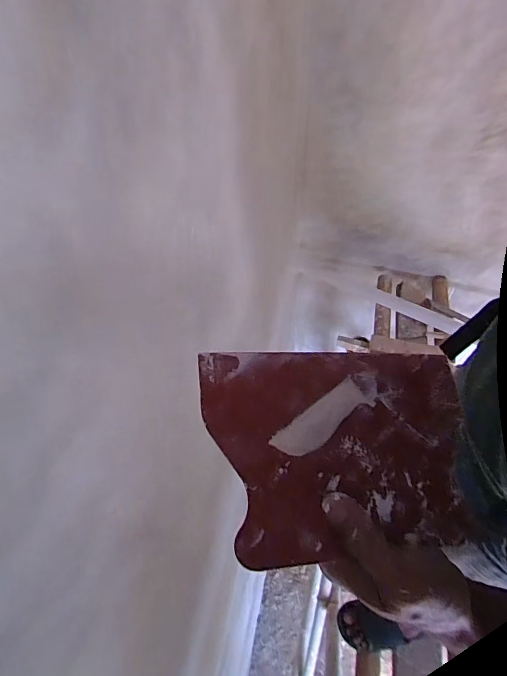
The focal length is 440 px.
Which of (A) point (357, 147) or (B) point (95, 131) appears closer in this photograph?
(B) point (95, 131)

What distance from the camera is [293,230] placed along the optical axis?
1.928m

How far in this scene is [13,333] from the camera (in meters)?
0.281

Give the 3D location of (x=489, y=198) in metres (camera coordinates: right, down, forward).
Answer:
(0.886, -0.525, 1.643)

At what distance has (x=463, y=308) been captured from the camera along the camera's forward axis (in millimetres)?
1968

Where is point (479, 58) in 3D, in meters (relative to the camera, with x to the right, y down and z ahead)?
(0.693, -0.856, 1.340)

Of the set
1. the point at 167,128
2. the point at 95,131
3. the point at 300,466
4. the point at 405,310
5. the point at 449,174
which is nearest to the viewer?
the point at 300,466

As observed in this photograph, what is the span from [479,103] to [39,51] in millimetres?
1559

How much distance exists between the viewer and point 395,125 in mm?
1562

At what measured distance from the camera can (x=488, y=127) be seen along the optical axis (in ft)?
4.819

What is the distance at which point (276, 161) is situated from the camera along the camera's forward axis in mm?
1715

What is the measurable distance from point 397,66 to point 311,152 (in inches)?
15.71

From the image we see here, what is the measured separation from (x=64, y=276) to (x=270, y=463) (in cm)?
20.4

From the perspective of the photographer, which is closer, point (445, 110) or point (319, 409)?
point (319, 409)

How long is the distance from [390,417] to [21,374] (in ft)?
0.877

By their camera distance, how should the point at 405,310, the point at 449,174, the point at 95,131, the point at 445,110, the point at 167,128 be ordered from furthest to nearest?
the point at 405,310
the point at 449,174
the point at 445,110
the point at 167,128
the point at 95,131

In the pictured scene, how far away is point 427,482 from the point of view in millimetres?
321

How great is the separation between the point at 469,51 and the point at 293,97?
0.553 meters

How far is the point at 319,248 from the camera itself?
1.981 m

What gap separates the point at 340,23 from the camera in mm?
1352

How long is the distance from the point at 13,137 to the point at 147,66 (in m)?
0.229

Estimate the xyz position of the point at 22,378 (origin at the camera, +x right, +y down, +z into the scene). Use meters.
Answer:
(-0.157, 0.027, 0.297)

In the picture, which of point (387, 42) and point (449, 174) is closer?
point (387, 42)
